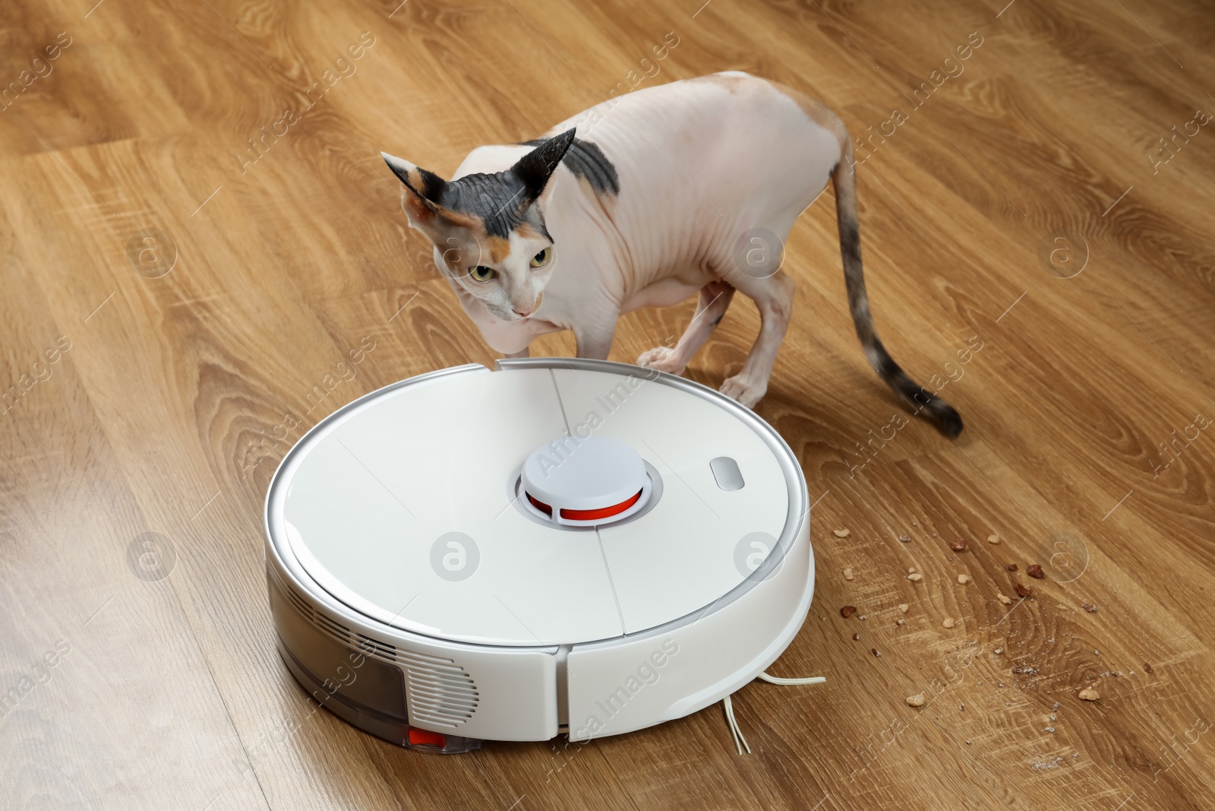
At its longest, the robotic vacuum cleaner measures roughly 13.6 inches.
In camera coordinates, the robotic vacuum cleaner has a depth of 44.2 inches.
